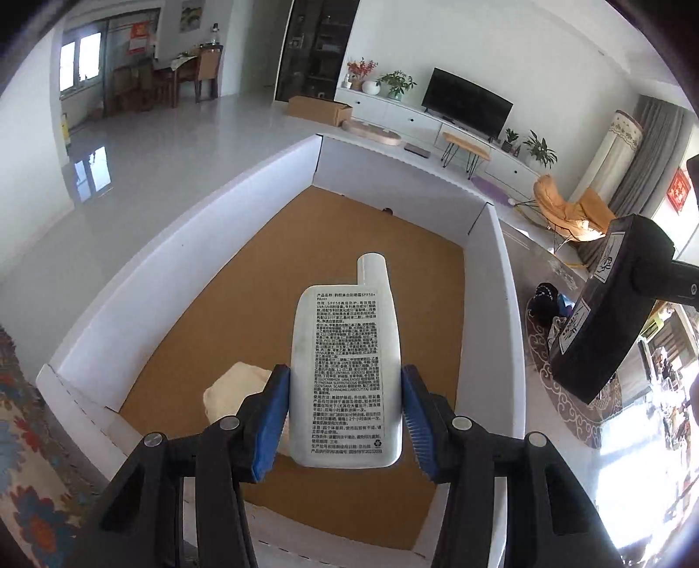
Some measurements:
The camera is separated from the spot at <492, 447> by 2.4 in.
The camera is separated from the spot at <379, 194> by 16.0 in.
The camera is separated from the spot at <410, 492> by 7.3 in.
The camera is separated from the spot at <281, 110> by 97.4 in.
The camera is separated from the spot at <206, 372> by 8.4 in.
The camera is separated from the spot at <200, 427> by 7.2 in.
